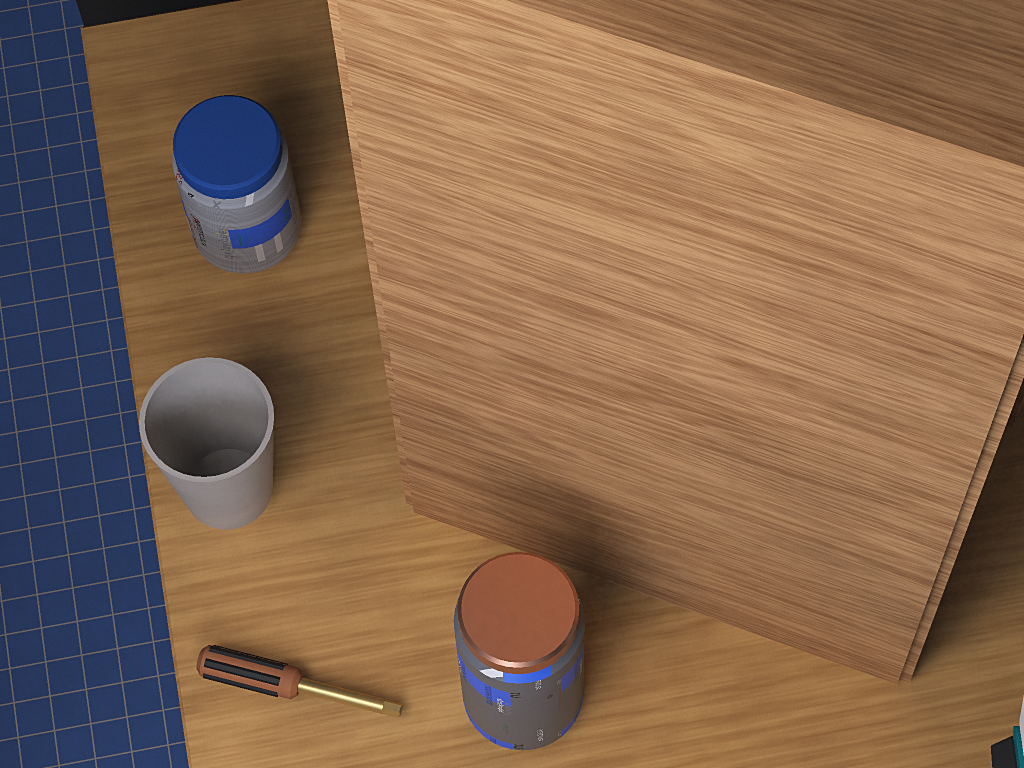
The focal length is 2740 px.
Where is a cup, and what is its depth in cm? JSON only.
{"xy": [212, 439], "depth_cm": 156.5}
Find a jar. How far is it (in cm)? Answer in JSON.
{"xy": [520, 650], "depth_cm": 137.4}
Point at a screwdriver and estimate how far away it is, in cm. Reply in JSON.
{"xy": [280, 680], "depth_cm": 150.6}
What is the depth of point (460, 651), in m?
1.401
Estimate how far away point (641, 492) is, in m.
1.402
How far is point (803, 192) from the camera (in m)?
1.053
